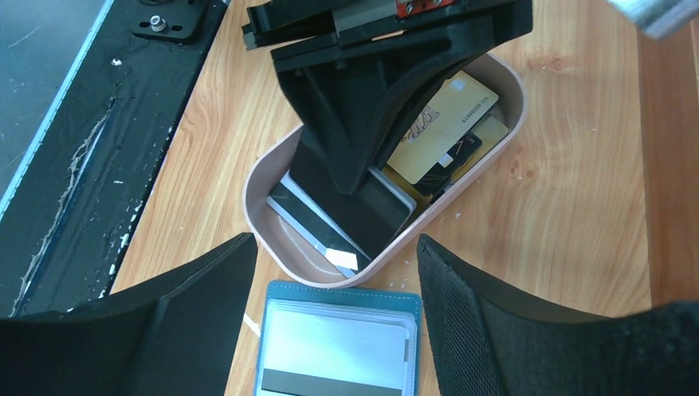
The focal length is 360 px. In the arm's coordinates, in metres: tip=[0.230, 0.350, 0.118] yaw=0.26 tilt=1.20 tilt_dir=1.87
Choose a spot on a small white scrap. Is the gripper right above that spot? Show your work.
Small white scrap: at (255, 326)
Spot straight below the gripper: (350, 268)
Gap right in the picture ≈ -0.066 m
Gap up in the picture ≈ -0.035 m
Picture right, in the arm's axes = (cos(yaw), sin(yaw)) = (cos(0.26), sin(0.26)) = (0.966, 0.257)
Picture up, in the arm's axes = (-sin(yaw), cos(yaw)) = (-0.257, 0.966)
Move = gap right × picture right + gap up × picture up = -0.066 × (0.966, 0.257) + (-0.035) × (-0.257, 0.966) = (-0.055, -0.051) m
Target = tip + move = (0.230, 0.350) + (-0.055, -0.051) = (0.175, 0.299) m
Length of the move = √((-0.055)² + (-0.051)²) = 0.075 m
Lined up (within 0.02 m)? 0.075 ≥ 0.02, so no
